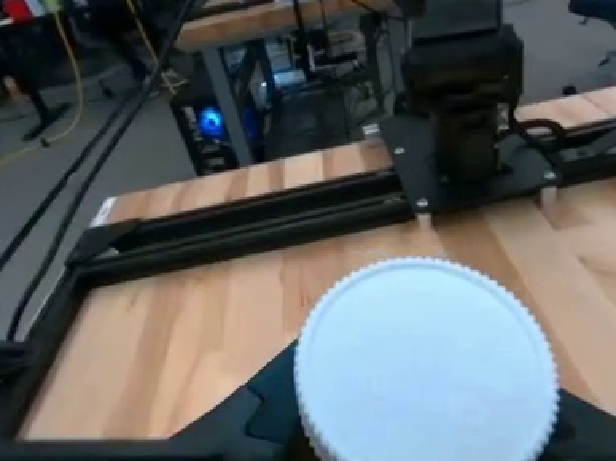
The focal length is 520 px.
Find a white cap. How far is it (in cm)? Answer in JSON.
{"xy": [427, 380], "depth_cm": 5.0}
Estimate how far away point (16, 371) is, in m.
0.366
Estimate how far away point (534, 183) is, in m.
0.419
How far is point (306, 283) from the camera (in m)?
0.410
